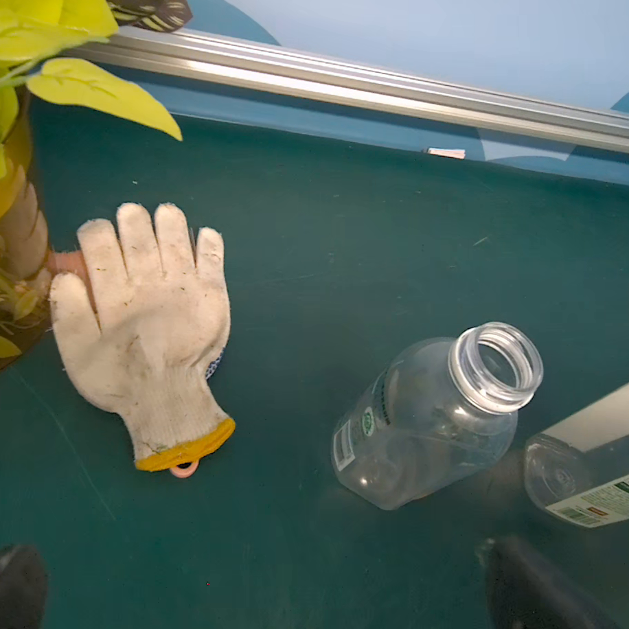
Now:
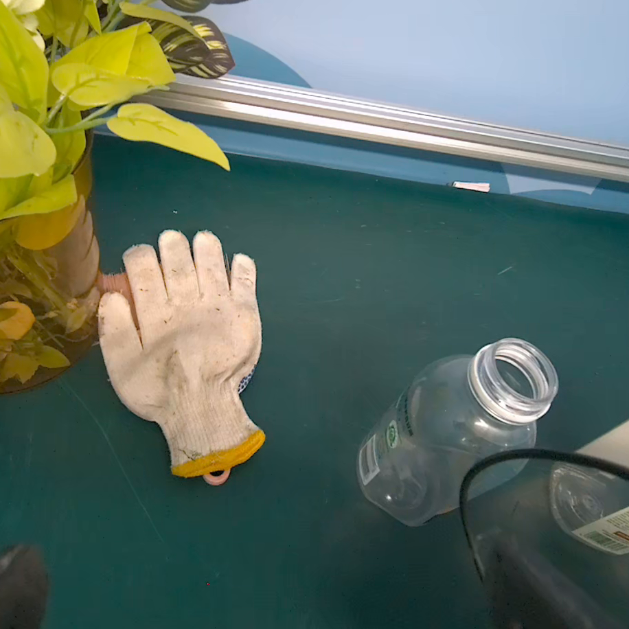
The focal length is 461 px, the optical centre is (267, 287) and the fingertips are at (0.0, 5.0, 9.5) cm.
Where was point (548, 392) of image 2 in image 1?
[532, 380]
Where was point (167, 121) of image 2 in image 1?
[105, 80]
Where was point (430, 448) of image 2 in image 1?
[408, 437]
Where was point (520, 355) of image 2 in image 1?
[504, 340]
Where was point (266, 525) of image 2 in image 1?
[237, 517]
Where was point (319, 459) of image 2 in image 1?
[292, 445]
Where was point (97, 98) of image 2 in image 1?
[19, 52]
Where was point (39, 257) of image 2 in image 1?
out of view
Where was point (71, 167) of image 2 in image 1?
[3, 135]
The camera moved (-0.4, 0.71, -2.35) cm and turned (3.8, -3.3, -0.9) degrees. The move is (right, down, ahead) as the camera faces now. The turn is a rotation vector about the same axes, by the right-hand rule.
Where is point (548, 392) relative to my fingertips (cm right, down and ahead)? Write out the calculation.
Match in image 1: (532, 380)
Lens distortion: small
Corrected for the turn = (532, 380) rotated by (-3.8, 3.3, 0.9) degrees = (572, 421)
Shift in y = 421 − 392 = 29 px
Pixels from centre = 421 − 287 = 134 px
Depth = (focal length × move down − pixels from centre × move ahead) / shift = (461 × 0.71 − 134 × (-2.35)) / 29 = (327.31 − (-314.9)) / 29 = 642.21 / 29 = 22.1 cm
Right of the camera ≈ 13.5 cm
Down from the camera ≈ 4.7 cm
Offset = (right, down, depth) − fingertips = (13.5, 4.7, 22.1) − (0.0, 5.0, 9.5) = (13.5, -0.3, 12.6) cm
Between the fingers? no
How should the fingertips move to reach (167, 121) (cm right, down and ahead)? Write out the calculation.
Match in image 1: (105, 80)
Lens distortion: small
Corrected for the turn = (105, 80) rotated by (-3.8, 3.3, 0.9) degrees = (141, 117)
Shift in x = 141 − 167 = -26 px
Pixels from centre = 141 − 267 = -126 px
Depth = (focal length × move right − pixels from centre × move ahead) / shift = (461 × (-0.4) − (-126) × (-2.35)) / (-26) = (-184.4 − 296.1) / (-26) = -480.5 / (-26) = 18.5 cm
Right of the camera ≈ -4.0 cm
Down from the camera ≈ -6.3 cm
Offset = (right, down, depth) − fingertips = (-4.0, -6.3, 18.5) − (0.0, 5.0, 9.5) = (-4.0, -11.3, 9.0) cm
Between the fingers? no
